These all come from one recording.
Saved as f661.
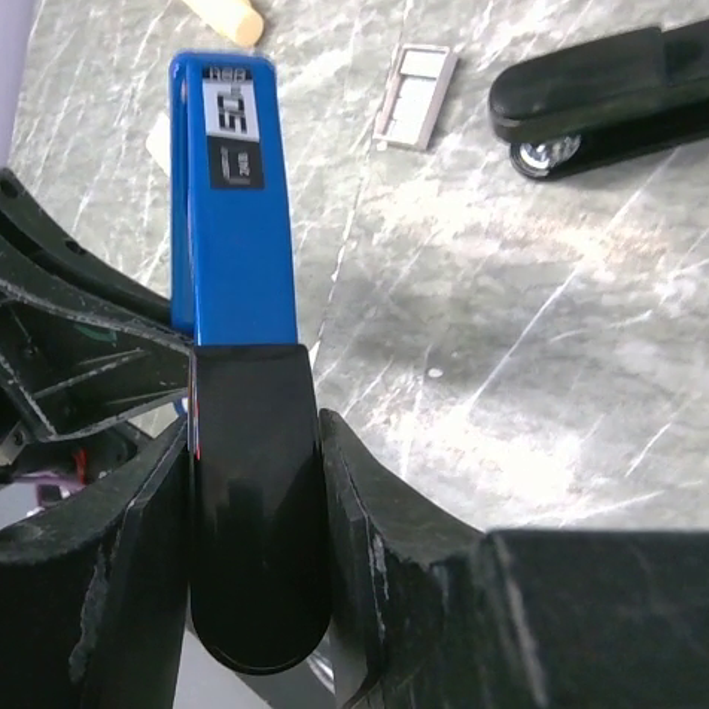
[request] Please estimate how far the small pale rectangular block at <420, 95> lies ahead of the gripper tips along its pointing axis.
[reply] ~24.9 cm
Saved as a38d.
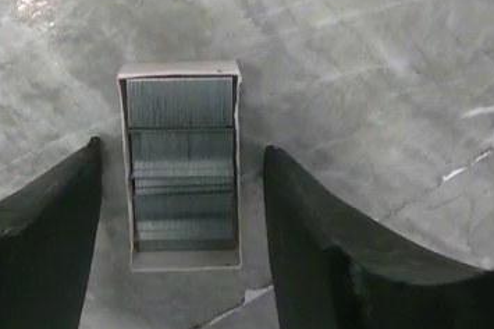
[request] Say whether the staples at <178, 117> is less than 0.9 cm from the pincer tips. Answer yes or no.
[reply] no
